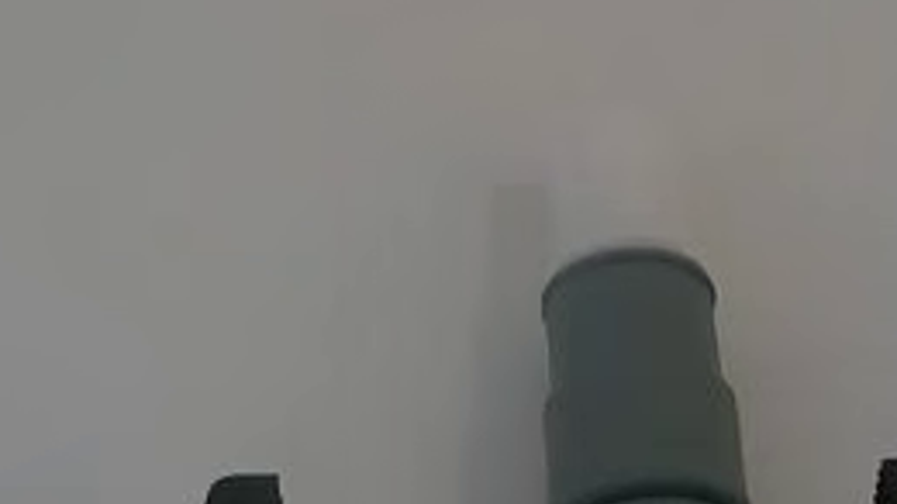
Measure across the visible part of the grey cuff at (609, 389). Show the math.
Physical size ≈ 2.5 cm
Endpoints: (545, 393), (727, 383)
Apparent size = √((727 - 545)² + (393 - 383)²) = 182 px
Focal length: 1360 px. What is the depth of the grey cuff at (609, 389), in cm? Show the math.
Depth = focal length · physical size / apparent size = 1360 · 2.5 / 182 = 18.7 cm
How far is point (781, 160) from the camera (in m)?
0.237
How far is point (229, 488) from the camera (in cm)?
16.4
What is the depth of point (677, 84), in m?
0.248
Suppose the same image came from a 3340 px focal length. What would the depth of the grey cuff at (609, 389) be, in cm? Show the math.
Depth = focal length · physical size / apparent size = 3340 · 2.5 / 182 = 45.9 cm
